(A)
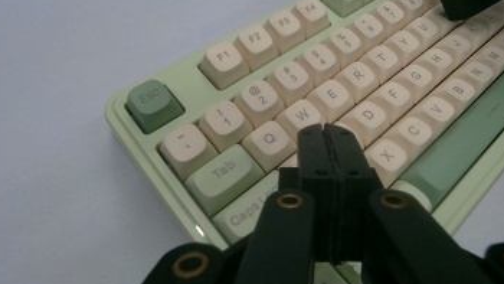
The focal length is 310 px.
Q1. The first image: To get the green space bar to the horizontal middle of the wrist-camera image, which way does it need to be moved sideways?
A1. left

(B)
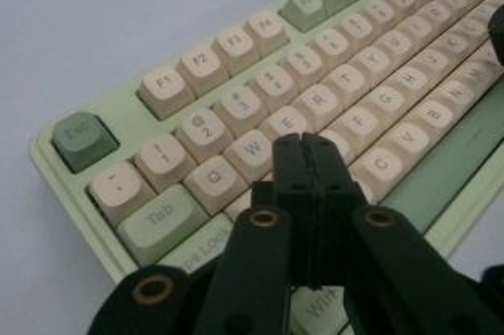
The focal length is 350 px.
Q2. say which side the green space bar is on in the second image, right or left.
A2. right

